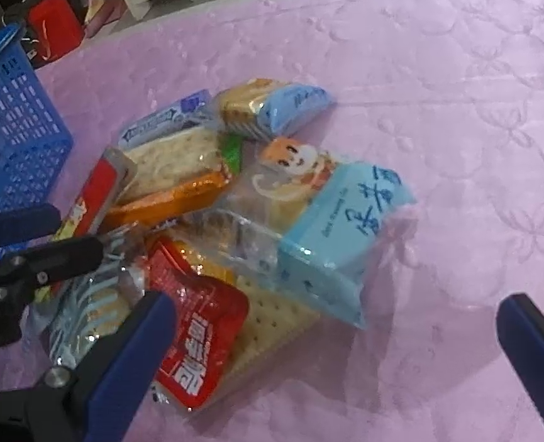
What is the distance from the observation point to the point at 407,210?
0.648 feet

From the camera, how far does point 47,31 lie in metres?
1.553

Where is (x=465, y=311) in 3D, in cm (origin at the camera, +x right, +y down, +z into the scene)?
(8.8, 4.4, 16.0)

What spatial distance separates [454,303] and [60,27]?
2.102 metres

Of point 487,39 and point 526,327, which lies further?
point 487,39

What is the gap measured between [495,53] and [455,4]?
85 millimetres

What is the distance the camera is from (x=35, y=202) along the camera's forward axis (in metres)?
0.294

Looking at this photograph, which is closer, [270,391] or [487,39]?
[270,391]

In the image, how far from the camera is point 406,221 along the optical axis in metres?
0.194

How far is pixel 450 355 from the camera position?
0.153 m

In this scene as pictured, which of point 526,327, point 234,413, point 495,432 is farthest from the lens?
point 234,413

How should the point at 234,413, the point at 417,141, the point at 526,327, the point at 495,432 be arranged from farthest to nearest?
the point at 417,141 > the point at 234,413 > the point at 495,432 > the point at 526,327

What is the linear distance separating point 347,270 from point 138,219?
11.5cm

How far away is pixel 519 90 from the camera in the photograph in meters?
0.214

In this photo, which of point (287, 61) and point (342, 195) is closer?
point (342, 195)

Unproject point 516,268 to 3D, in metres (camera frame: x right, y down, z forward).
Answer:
(0.118, 0.026, 0.161)

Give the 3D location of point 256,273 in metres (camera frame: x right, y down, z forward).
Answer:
(-0.007, 0.022, 0.162)

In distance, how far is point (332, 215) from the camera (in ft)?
0.537

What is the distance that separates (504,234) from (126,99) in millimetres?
341

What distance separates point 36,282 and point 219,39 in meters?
0.301

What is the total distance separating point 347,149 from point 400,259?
0.082m

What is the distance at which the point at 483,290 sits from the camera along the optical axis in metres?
0.162

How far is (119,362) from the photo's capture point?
0.083 m
